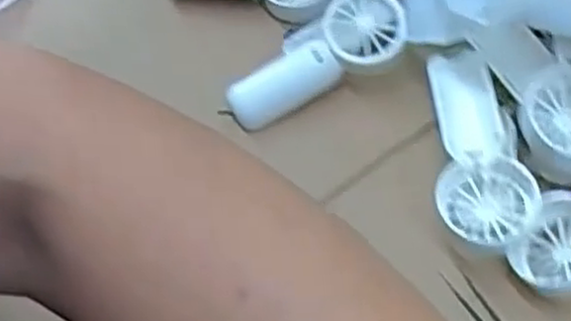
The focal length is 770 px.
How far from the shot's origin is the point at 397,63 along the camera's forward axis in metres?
0.423

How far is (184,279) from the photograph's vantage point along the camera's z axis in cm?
22.7

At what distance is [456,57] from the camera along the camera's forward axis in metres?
0.403

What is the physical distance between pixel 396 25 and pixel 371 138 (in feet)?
0.214

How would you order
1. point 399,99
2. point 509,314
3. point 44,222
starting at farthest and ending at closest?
1. point 399,99
2. point 509,314
3. point 44,222

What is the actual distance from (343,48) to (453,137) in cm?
8.8

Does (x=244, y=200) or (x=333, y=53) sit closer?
(x=244, y=200)

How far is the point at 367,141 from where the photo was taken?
0.438m

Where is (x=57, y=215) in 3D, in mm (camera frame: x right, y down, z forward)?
(-66, 16, 233)

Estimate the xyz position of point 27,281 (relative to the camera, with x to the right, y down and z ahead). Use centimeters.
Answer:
(-8.6, 4.0, 26.8)

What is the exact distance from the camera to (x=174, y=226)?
23.6cm

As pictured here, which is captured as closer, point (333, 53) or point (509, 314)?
point (509, 314)

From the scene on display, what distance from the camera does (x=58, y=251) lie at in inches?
9.23

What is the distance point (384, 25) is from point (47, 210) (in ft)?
0.817

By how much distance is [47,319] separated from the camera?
17.78 inches

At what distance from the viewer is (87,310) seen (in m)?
0.247

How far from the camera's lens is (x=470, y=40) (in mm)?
396

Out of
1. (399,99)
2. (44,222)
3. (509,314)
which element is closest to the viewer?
(44,222)

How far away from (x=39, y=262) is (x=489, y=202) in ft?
0.723

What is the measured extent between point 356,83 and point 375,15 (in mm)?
40

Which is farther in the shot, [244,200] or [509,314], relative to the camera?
[509,314]

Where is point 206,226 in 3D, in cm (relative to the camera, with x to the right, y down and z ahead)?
(-2.4, 2.0, 23.8)

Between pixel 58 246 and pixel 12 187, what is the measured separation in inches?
0.86
